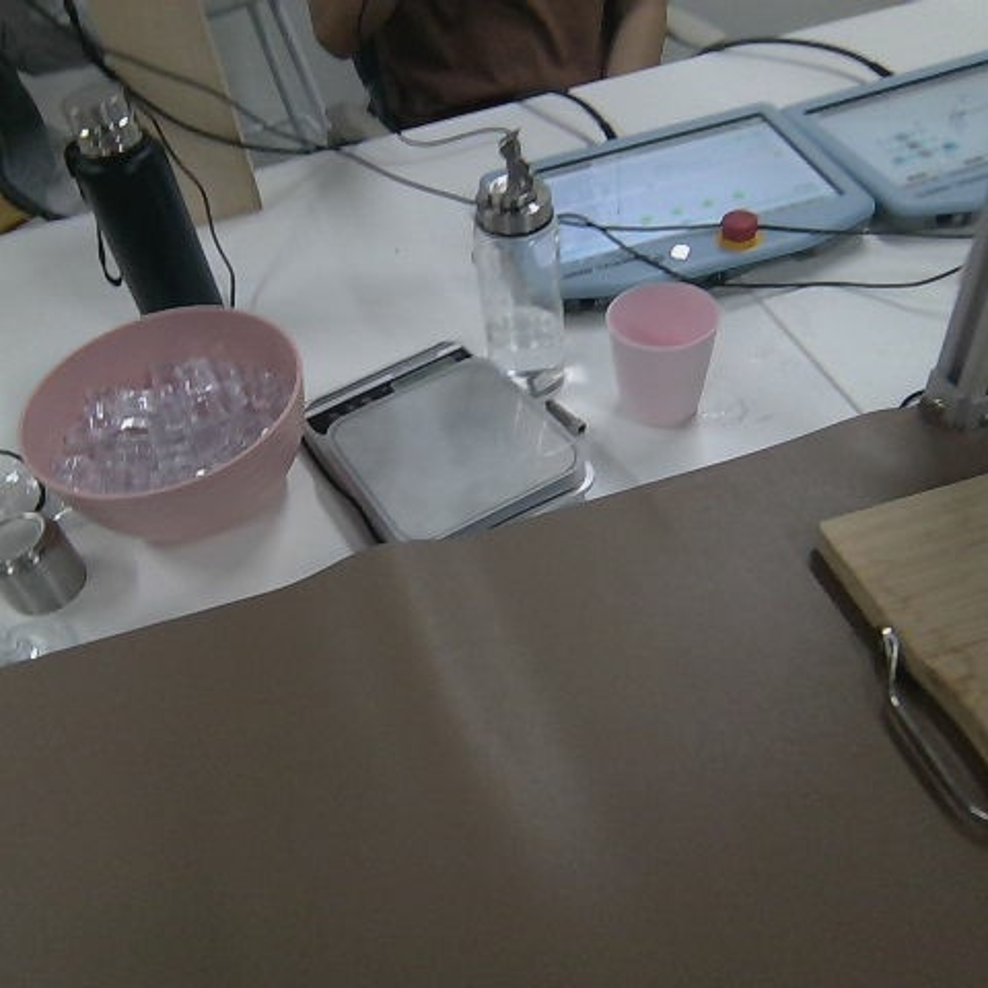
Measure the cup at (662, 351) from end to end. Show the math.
Actual span ≈ 10.0 cm
Opposite edges: (662, 283), (662, 425)
Span in the image = 425 − 283 = 142 px
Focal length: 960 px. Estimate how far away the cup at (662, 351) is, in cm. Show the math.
Distance = focal length × actual span / span in the image = 960 × 10.0 / 142 = 67.6 cm
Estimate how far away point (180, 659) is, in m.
0.488
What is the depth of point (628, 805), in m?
0.406
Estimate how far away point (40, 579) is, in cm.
62.8
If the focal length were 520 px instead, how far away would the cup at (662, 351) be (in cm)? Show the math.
Distance = focal length × actual span / span in the image = 520 × 10.0 / 142 = 36.6 cm
